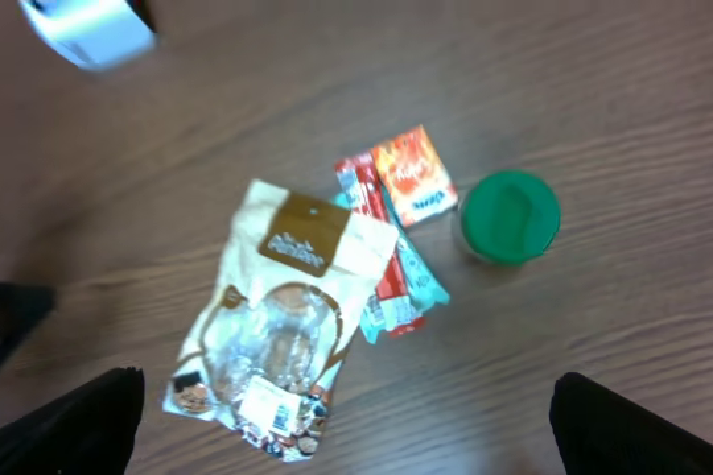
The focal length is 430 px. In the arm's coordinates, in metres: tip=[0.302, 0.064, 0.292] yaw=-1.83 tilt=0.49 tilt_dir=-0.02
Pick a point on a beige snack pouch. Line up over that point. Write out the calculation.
Beige snack pouch: pixel (309, 250)
Going straight down, the gripper lands at: (390, 291)
Gap right in the image ≈ -0.070 m
Gap up in the image ≈ 0.034 m
Image right, in the arm's axes = (cos(yaw), sin(yaw)) = (cos(-1.83), sin(-1.83)) = (-0.256, -0.967)
Image up, in the arm's axes = (-sin(yaw), cos(yaw)) = (0.967, -0.256)
Move = gap right · image right + gap up · image up = -0.070 · (-0.256, -0.967) + 0.034 · (0.967, -0.256) = (0.051, 0.059) m
Goal = tip + move = (0.302, 0.064) + (0.051, 0.059) = (0.353, 0.123) m
Length of the move = √(0.051² + 0.059²) = 0.078 m
Already lined up (within 0.02 m)? 0.078 ≥ 0.02, so no
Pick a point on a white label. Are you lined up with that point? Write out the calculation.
White label: pixel (268, 409)
Going straight down, the gripper lands at: (390, 291)
Gap right in the image ≈ -0.105 m
Gap up in the image ≈ -0.106 m
Image right, in the arm's axes = (cos(yaw), sin(yaw)) = (cos(-1.83), sin(-1.83)) = (-0.256, -0.967)
Image up, in the arm's axes = (-sin(yaw), cos(yaw)) = (0.967, -0.256)
Move = gap right · image right + gap up · image up = -0.105 · (-0.256, -0.967) + (-0.106) · (0.967, -0.256) = (-0.076, 0.129) m
Goal = tip + move = (0.302, 0.064) + (-0.076, 0.129) = (0.226, 0.193) m
Length of the move = √((-0.076)² + 0.129²) = 0.150 m
Lined up (within 0.02 m)? 0.150 ≥ 0.02, so no
